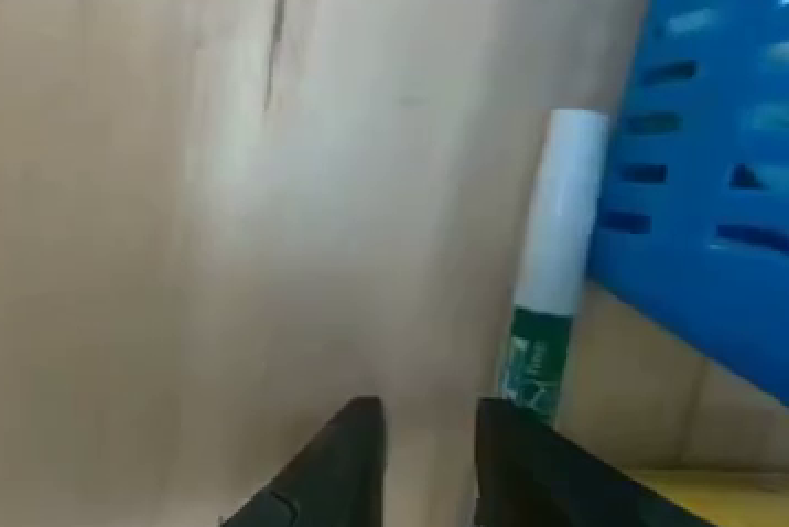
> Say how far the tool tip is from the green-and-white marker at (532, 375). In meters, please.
Approximately 0.017 m
